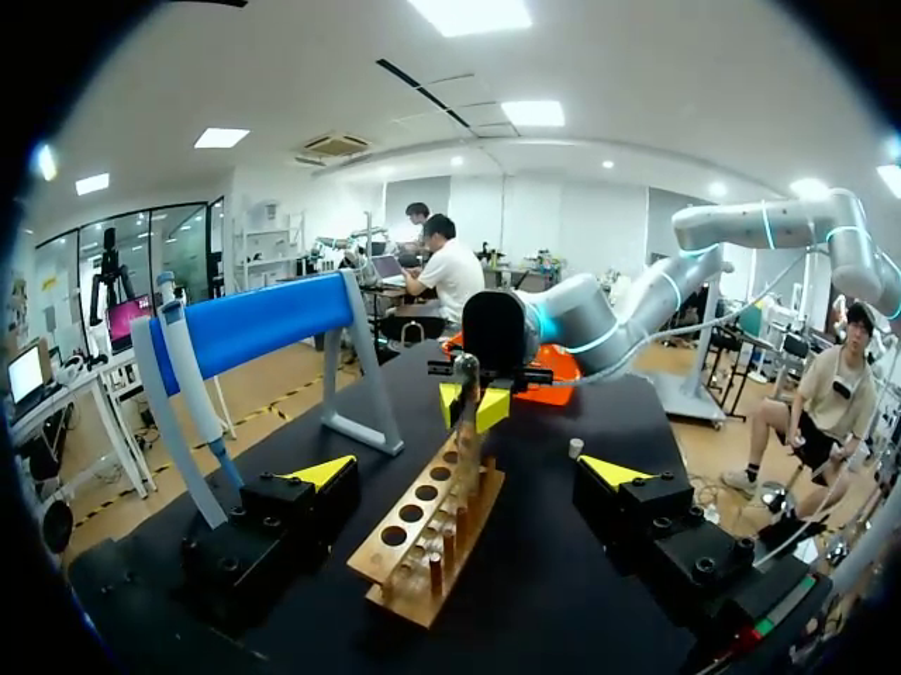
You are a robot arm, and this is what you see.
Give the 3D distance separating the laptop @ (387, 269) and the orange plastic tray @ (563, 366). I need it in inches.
82.0 inches
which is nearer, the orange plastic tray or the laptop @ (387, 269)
the orange plastic tray
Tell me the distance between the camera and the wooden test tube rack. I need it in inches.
10.0 inches
